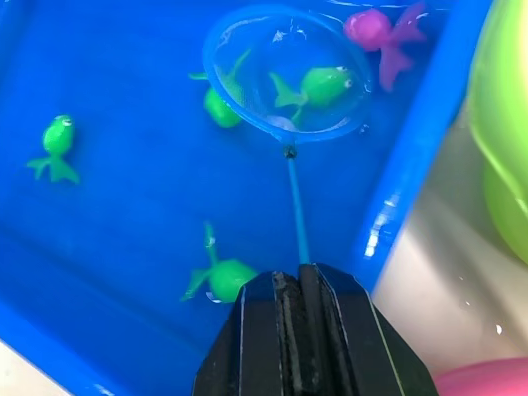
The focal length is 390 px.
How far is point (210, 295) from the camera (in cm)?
17.1
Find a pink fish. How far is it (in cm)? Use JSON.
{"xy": [368, 29], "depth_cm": 16.2}
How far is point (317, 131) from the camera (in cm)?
16.9
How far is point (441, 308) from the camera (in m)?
0.16
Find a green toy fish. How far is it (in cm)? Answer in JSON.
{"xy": [325, 84], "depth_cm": 16.5}
